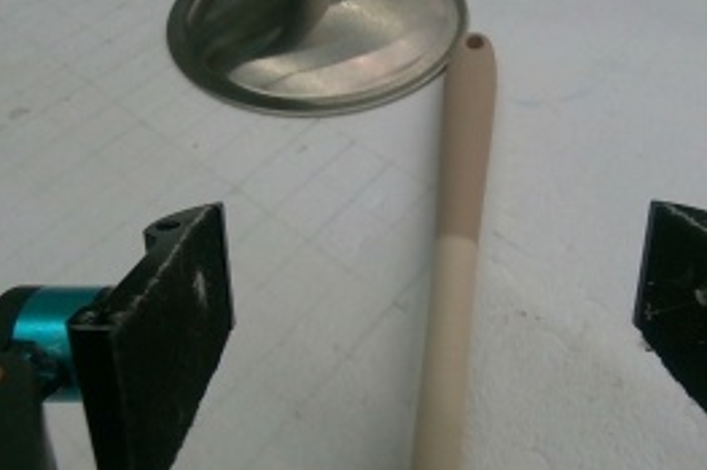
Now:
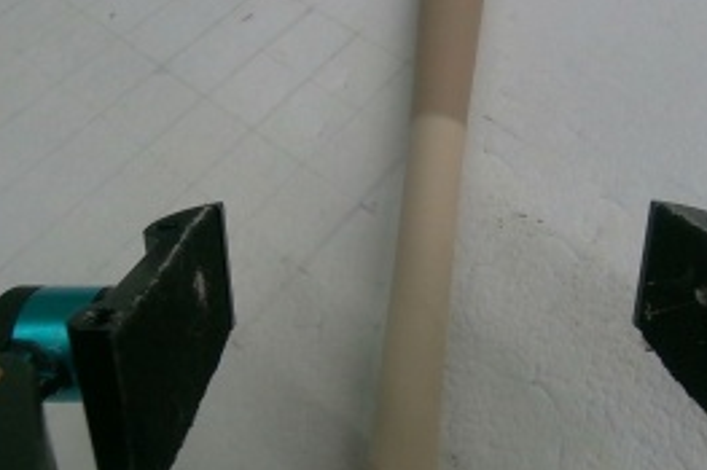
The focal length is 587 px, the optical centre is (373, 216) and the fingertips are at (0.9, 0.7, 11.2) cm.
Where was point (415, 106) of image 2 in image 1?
[438, 222]
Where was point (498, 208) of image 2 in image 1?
[504, 307]
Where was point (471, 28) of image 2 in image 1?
[482, 159]
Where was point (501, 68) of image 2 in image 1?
[506, 192]
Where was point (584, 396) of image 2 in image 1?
[574, 460]
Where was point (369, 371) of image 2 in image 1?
[403, 437]
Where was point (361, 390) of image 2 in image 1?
[397, 453]
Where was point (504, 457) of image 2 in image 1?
out of view
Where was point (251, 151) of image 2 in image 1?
[307, 259]
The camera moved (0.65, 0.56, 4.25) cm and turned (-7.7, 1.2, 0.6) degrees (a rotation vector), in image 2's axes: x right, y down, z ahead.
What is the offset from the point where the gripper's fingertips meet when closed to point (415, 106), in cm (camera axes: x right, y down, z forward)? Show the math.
Same point in image 1: (438, 222)
Lens distortion: small
Corrected for the turn = (438, 222) rotated by (7.7, -1.2, -0.6) degrees = (426, 142)
Disparity in y = 142 − 106 = 36 px
Pixels from centre = 142 − 216 = -74 px
Depth = (focal length × move down − pixels from centre × move ahead) / disparity = (587 × 0.56 − (-74) × 4.25) / 36 = (328.72 − (-314.5)) / 36 = 643.22 / 36 = 17.9 cm
Right of the camera = (x − centre x) × depth / focal length = (415 − 373) × 17.9 / 587 = 1.3 cm
Down from the camera = (y − centre y) × depth / focal length = (106 − 216) × 17.9 / 587 = -3.4 cm
From the fingertips = (right, down, depth) − fingertips = (1.3, -3.4, 17.9) − (0.9, 0.7, 11.2) = (0.4, -4.1, 6.7) cm
Between the fingers? no
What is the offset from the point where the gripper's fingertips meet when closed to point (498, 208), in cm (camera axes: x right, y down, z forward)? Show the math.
Same point in image 1: (504, 307)
Lens distortion: small
Corrected for the turn = (504, 307) rotated by (7.7, -1.2, -0.6) degrees = (490, 226)
Disparity in y = 226 − 208 = 18 px
Pixels from centre = 226 − 216 = 10 px
Depth = (focal length × move down − pixels from centre × move ahead) / disparity = (587 × 0.56 − 10 × 4.25) / 18 = (328.72 − 42.5) / 18 = 286.22 / 18 = 15.9 cm
Right of the camera = (x − centre x) × depth / focal length = (498 − 373) × 15.9 / 587 = 3.4 cm
Down from the camera = (y − centre y) × depth / focal length = (208 − 216) × 15.9 / 587 = -0.2 cm
From the fingertips = (right, down, depth) − fingertips = (3.4, -0.2, 15.9) − (0.9, 0.7, 11.2) = (2.5, -0.9, 4.7) cm
Between the fingers? no
